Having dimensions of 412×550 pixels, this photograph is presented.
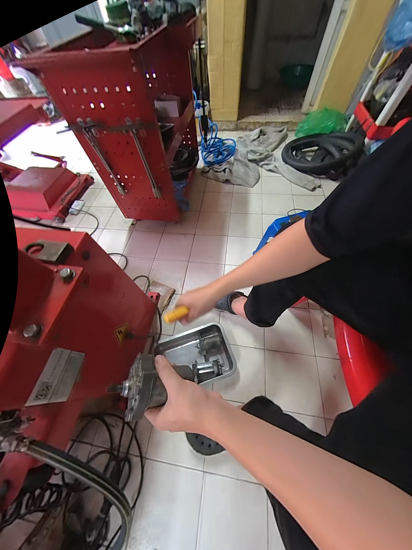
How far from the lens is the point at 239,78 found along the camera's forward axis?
1.708 m

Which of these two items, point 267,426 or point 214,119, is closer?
point 267,426

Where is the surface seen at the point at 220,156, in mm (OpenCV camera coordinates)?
(120, -1003, 1508)

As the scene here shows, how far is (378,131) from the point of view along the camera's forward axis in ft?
4.096

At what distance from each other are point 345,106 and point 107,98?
2264 millimetres

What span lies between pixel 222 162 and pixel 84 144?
1.001 meters

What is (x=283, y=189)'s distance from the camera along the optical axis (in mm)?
1289

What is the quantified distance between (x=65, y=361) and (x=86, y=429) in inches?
19.43

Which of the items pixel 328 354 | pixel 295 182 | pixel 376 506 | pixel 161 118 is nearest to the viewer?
pixel 376 506

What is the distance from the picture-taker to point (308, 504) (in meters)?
0.170

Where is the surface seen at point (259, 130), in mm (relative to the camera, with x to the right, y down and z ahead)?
(498, -1348, 1672)

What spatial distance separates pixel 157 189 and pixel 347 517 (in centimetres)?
100.4

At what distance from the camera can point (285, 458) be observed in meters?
0.199

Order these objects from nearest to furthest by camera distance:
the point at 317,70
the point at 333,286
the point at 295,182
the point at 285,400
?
the point at 333,286 → the point at 285,400 → the point at 295,182 → the point at 317,70

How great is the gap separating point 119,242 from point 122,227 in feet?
0.456

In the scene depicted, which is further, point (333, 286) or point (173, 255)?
point (173, 255)

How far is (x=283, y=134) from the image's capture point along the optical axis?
66.37 inches

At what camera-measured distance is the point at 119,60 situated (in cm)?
50.9

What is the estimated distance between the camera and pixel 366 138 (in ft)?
4.270

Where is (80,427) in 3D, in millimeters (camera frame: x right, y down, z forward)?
(-478, 581, 681)

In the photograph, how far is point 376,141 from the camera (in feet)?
4.176

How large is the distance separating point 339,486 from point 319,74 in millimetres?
2476

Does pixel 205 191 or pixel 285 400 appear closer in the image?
pixel 285 400
